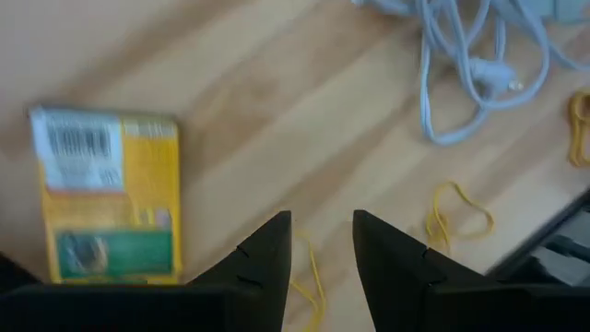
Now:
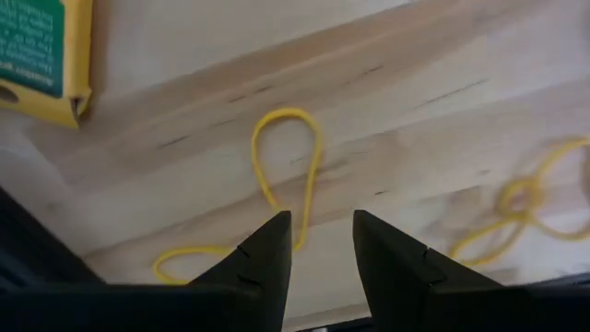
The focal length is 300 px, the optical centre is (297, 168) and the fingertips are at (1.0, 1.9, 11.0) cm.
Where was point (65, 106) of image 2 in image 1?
[173, 277]
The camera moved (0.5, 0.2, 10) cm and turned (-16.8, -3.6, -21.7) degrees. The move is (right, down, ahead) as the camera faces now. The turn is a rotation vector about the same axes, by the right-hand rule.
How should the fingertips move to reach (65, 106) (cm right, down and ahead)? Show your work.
Same point in image 1: (173, 277)
Lens distortion: small
Corrected for the turn = (173, 277) rotated by (16.8, 3.6, 21.7) degrees = (185, 139)
Shift in x = 185 − 65 = 120 px
Pixels from centre = 185 − 297 = -112 px
Depth = (focal length × move right − pixels from centre × move ahead) ÷ shift = (300 × 0.5 − (-112) × 10) ÷ 120 = (150 − (-1120)) ÷ 120 = 1270 ÷ 120 = 10.6 cm
Right of the camera = (x − centre x) × depth ÷ focal length = (65 − 297) × 10.6 ÷ 300 = -8.2 cm
Down from the camera = (y − centre y) × depth ÷ focal length = (106 − 168) × 10.6 ÷ 300 = -2.2 cm
Offset = (right, down, depth) − fingertips = (-8.2, -2.2, 10.6) − (1.0, 1.9, 11.0) = (-9.2, -4.1, -0.4) cm
Between the fingers? no
